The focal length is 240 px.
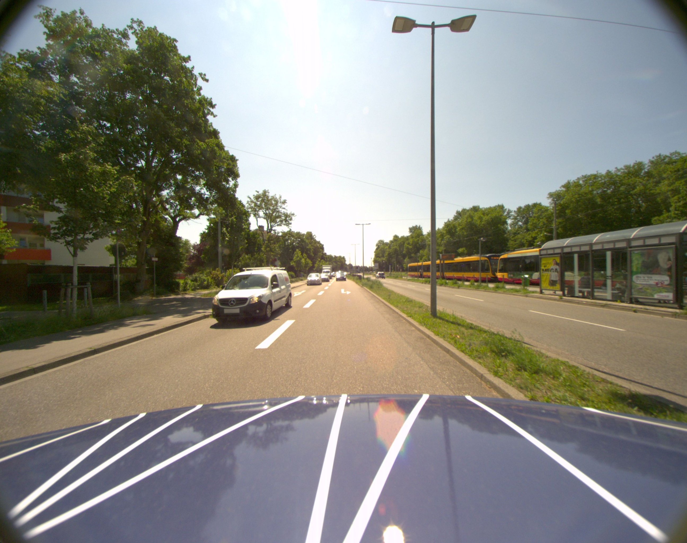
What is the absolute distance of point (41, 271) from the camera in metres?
13.6

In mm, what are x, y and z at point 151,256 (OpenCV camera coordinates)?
(-14614, -1353, 18230)

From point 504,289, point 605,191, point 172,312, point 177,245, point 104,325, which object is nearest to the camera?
point 104,325

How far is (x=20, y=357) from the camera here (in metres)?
5.04

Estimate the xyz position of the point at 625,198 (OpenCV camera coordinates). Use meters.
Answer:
(55.76, -15.03, 47.89)

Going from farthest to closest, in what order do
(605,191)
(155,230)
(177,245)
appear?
(605,191)
(177,245)
(155,230)

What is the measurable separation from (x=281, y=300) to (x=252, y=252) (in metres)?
29.9

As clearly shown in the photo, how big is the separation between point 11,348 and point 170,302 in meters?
9.01

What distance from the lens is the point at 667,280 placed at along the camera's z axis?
818cm

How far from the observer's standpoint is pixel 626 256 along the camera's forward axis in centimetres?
932

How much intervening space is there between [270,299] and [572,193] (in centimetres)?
7299

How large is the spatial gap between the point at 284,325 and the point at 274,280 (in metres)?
2.44

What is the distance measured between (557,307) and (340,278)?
108 feet

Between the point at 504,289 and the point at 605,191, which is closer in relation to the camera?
the point at 504,289

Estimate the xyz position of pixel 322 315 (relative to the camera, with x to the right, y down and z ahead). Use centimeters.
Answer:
(-86, 161, 941)

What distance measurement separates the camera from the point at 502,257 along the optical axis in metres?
25.7

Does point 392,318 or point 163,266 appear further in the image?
point 163,266

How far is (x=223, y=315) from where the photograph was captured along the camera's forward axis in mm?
7347

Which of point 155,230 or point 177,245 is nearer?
point 155,230

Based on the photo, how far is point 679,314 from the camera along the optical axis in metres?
7.74

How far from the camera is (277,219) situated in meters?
42.0

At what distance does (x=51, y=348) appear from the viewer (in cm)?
563

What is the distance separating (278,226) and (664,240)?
39828mm
